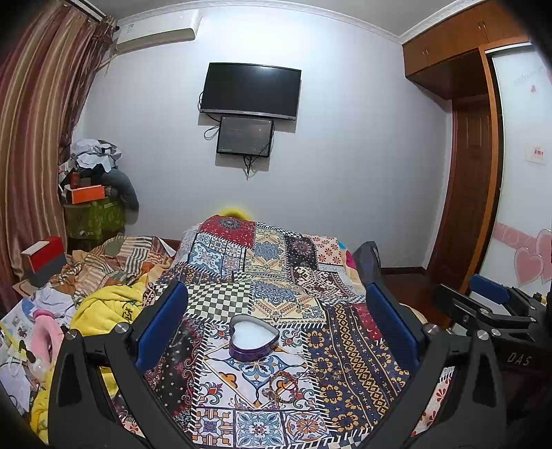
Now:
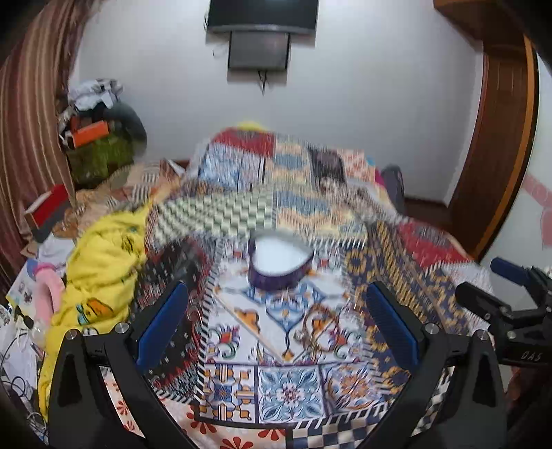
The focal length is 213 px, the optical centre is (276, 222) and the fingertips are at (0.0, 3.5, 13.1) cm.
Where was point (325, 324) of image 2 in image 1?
[287, 384]
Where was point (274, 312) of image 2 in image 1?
[248, 376]
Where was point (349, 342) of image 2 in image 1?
[305, 397]
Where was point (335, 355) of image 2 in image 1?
[294, 405]
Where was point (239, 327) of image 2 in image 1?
[222, 384]
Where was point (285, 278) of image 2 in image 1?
[257, 352]
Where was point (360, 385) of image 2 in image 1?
[312, 425]
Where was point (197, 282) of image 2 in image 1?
[190, 351]
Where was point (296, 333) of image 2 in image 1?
[264, 390]
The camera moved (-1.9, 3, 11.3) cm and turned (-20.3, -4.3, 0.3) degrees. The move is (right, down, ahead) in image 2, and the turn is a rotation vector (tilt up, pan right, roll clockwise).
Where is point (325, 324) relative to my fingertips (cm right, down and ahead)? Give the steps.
In image 1: (287, 384)
Lens distortion: too large to triangulate
Depth ≈ 24.4 cm
Right of the camera ≈ 6.2 cm
Down from the camera ≈ 12.9 cm
Offset = (right, down, depth) − fingertips = (6.2, 12.9, 24.4) − (0.0, 3.5, 13.1) = (6.2, 9.4, 11.3) cm
If I closed now, would that point be between the fingertips? no
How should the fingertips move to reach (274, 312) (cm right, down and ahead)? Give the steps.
In image 1: (248, 376)
Lens distortion: too large to triangulate
Depth ≈ 24.5 cm
Right of the camera ≈ -0.3 cm
Down from the camera ≈ 11.1 cm
Offset = (right, down, depth) − fingertips = (-0.3, 11.1, 24.5) − (0.0, 3.5, 13.1) = (-0.3, 7.6, 11.4) cm
If I closed now, would that point be between the fingertips? no
